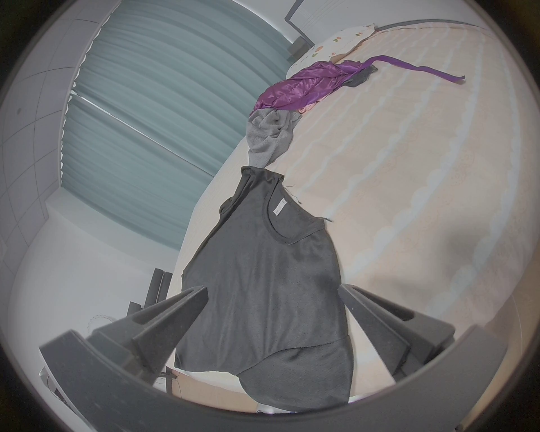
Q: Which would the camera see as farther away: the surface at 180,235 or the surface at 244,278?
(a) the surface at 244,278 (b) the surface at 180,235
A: b
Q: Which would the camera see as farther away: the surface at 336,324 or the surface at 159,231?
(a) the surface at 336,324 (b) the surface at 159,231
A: b
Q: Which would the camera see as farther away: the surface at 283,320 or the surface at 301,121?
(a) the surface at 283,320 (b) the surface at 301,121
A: b
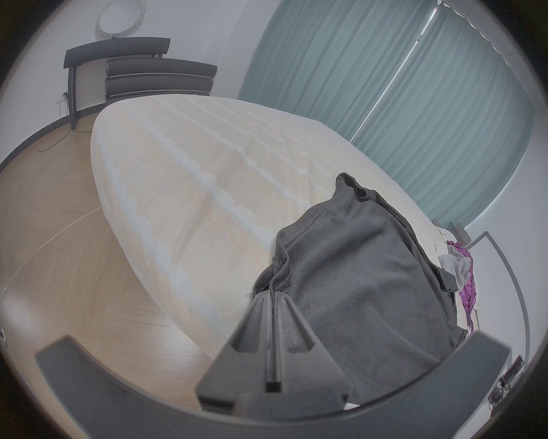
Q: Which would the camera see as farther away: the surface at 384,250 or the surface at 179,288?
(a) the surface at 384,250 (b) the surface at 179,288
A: a
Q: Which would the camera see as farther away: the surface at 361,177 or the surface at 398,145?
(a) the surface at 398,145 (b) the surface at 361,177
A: a
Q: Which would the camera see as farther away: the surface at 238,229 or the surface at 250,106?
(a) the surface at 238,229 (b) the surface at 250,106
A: b
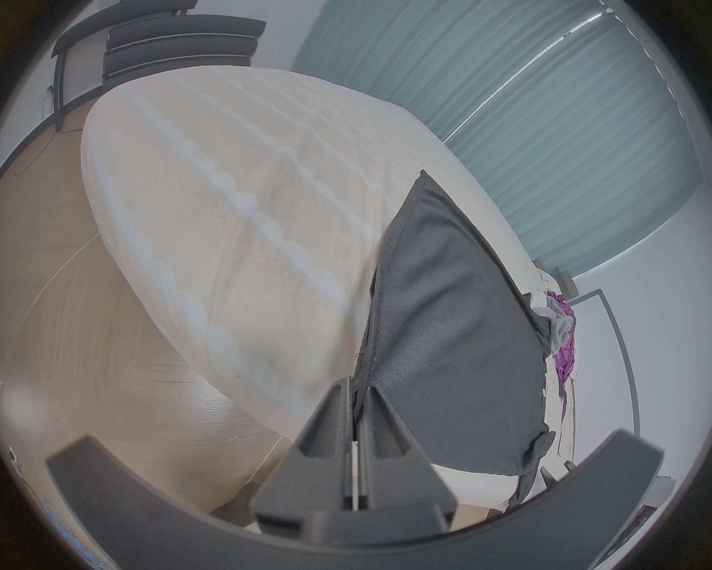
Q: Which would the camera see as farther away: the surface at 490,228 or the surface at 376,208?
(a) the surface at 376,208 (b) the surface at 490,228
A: b
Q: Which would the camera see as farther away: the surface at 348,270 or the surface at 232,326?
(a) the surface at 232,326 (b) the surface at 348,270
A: b
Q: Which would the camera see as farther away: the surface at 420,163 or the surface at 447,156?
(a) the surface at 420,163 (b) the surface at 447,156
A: b
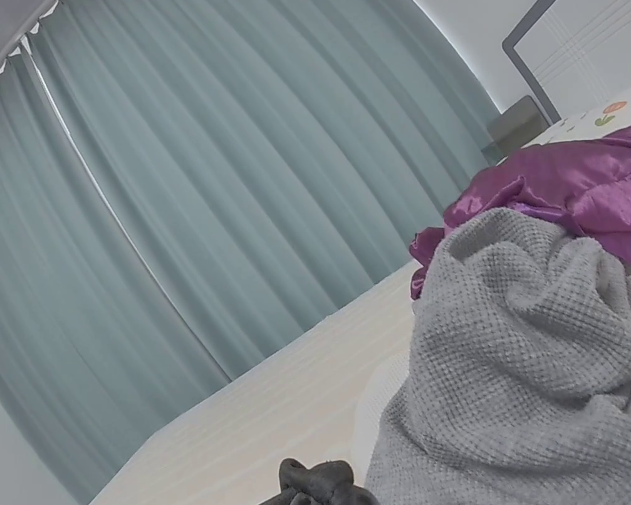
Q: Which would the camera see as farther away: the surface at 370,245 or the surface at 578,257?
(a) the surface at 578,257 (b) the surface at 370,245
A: b
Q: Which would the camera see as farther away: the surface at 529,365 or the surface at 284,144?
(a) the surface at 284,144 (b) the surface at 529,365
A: a
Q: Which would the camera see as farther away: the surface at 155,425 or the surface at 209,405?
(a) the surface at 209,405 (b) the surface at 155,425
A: b
